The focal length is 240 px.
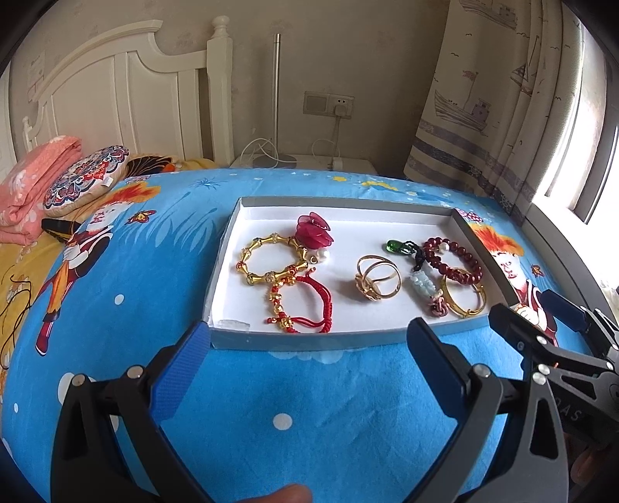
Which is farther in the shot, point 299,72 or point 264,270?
point 299,72

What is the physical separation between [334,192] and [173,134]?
2.531ft

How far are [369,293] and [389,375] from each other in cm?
7.3

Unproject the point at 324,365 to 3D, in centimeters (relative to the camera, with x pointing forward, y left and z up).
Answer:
(16.2, -1.1, -8.1)

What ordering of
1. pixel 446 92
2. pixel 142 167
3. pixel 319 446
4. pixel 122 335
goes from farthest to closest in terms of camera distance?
pixel 142 167 > pixel 446 92 > pixel 122 335 > pixel 319 446

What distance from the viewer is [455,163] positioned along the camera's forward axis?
51.9cm

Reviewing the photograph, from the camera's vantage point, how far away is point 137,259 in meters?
0.220

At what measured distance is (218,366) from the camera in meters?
0.153

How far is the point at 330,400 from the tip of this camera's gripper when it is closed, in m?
0.068

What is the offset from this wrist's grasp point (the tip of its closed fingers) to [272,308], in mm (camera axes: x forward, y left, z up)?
(60, 29, -9)

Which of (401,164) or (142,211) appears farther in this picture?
(401,164)

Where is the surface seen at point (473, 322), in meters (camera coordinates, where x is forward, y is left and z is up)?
(0.165, -0.143, -0.058)

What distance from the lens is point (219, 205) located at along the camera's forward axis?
0.299 m

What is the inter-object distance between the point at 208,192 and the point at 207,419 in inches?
11.31

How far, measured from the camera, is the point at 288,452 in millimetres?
113

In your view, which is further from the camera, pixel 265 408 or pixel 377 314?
pixel 377 314

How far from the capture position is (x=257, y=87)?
2.195 ft

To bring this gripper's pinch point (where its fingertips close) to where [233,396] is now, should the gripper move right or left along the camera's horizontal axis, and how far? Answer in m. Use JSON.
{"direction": "left", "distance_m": 0.052}

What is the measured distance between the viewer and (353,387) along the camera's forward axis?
5.88 inches

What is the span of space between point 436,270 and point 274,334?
0.616 ft

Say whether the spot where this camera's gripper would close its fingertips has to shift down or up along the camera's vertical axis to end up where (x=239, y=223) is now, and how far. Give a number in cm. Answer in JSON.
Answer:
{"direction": "up", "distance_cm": 6.9}

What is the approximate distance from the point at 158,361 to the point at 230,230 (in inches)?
6.79

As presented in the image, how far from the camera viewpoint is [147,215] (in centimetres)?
27.3

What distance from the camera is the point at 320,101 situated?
2.341 ft

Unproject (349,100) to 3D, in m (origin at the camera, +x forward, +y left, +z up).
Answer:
(0.708, -0.146, 0.546)

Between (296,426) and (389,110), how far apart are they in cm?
92.6

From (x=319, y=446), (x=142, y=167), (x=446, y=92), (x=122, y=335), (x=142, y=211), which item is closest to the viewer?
(x=319, y=446)
